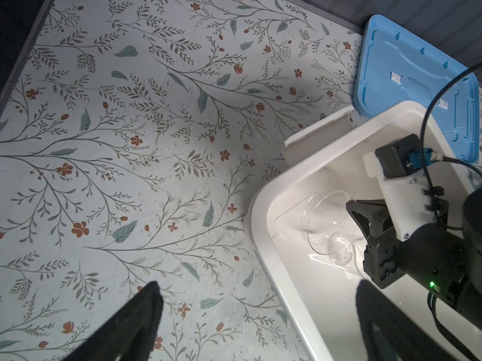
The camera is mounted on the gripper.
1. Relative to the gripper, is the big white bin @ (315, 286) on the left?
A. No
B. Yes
A
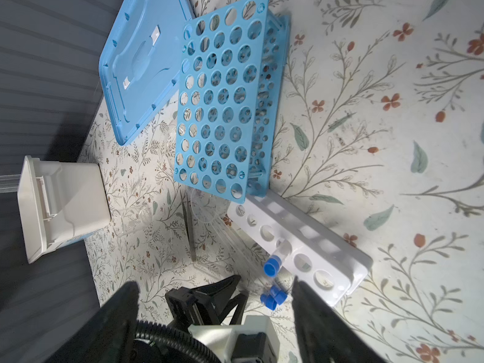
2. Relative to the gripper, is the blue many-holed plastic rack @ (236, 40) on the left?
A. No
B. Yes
A
